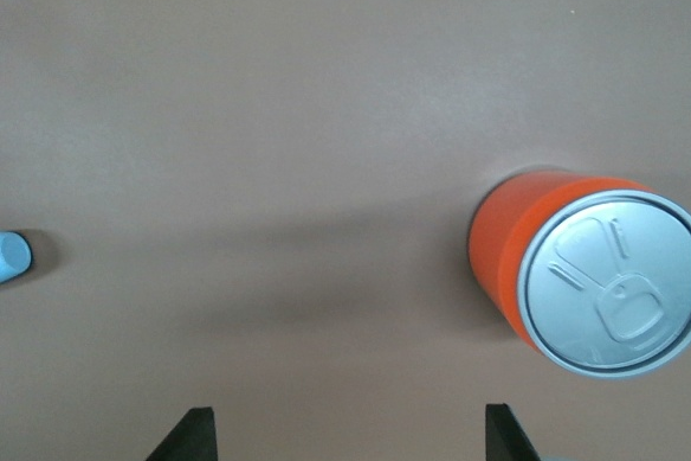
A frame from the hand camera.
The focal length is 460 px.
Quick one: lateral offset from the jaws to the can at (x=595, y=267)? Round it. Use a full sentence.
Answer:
With respect to the gripper tips, the lateral displacement of the can at (x=595, y=267) is 19 centimeters to the right.
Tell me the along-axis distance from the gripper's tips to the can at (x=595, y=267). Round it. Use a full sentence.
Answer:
Moving straight along its axis, the tool tip reaches the level of the can at (x=595, y=267) after 22 centimeters.
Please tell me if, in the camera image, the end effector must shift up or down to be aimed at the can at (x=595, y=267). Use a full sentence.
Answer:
For the fingers to point right at the can at (x=595, y=267), the wrist-cam view says move up.
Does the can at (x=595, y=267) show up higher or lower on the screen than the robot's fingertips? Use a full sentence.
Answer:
The can at (x=595, y=267) is higher in the picture.
